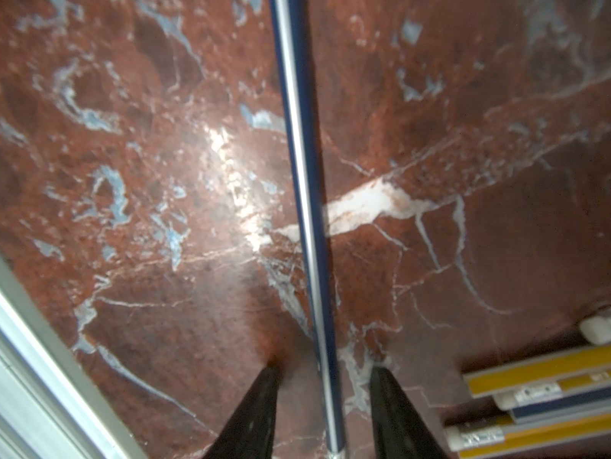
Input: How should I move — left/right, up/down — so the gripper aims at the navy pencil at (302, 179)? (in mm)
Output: 6 left, 68 up
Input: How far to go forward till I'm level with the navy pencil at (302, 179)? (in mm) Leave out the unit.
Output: 6
